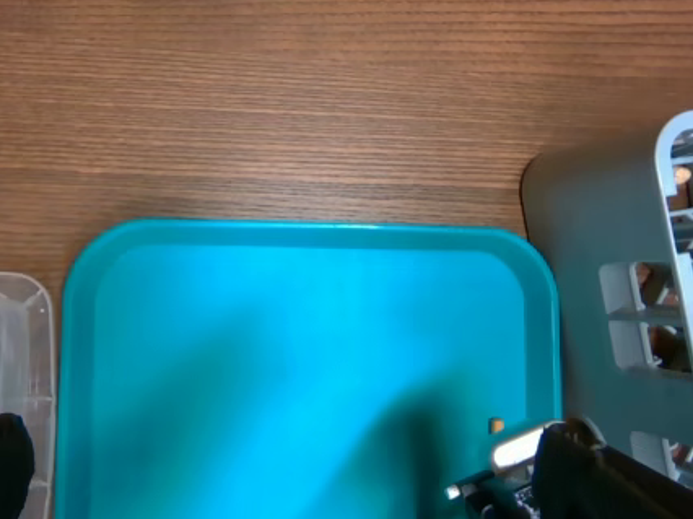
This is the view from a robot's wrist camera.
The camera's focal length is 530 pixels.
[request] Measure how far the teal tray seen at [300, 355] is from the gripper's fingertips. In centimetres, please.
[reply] 22.9 centimetres
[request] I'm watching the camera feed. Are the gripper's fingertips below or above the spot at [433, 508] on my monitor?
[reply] above
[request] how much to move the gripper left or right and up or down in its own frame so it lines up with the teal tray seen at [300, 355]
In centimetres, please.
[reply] 1.0 centimetres to the right; 12.4 centimetres down
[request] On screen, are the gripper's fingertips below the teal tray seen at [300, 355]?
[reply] yes
